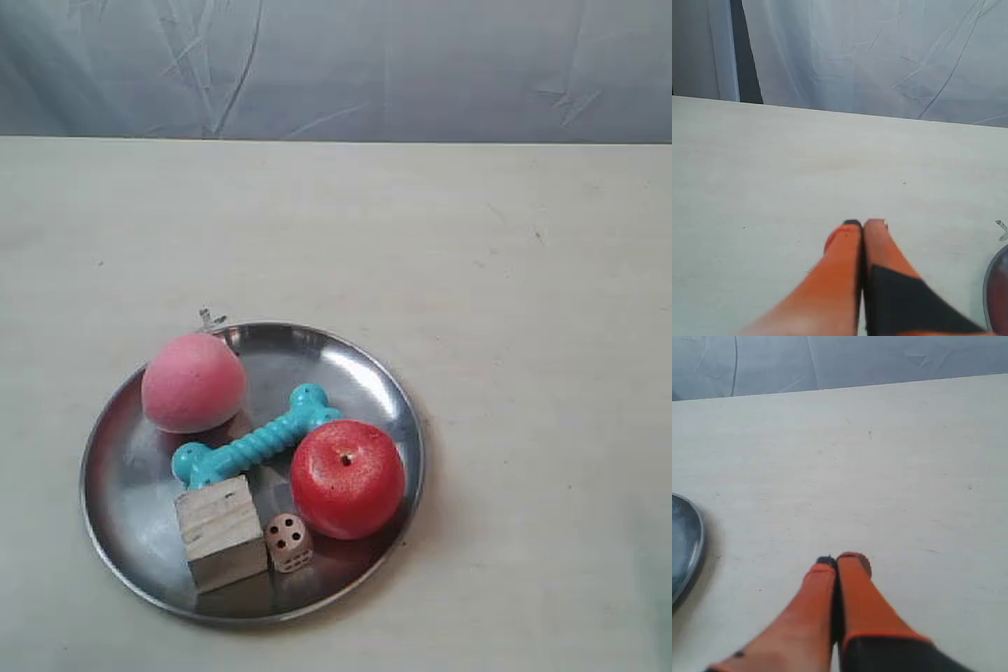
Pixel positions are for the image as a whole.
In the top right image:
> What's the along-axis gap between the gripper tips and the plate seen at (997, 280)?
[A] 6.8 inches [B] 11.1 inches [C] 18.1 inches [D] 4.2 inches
[A] 6.8 inches
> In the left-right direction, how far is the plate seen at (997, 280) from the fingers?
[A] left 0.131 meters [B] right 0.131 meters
[B] right 0.131 meters
